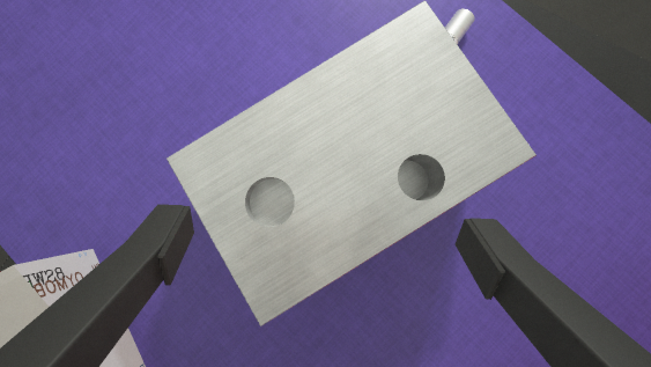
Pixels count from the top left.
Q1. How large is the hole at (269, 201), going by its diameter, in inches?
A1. 1.0 inches.

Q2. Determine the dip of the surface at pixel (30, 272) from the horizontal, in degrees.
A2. 90 deg.

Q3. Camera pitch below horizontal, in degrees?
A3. 86 deg.

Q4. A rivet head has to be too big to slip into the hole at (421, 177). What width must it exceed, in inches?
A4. 0.9 inches.

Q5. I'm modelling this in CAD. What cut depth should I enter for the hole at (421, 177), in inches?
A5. 0.9 inches.

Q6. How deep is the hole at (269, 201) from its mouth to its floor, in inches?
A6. 0.5 inches.

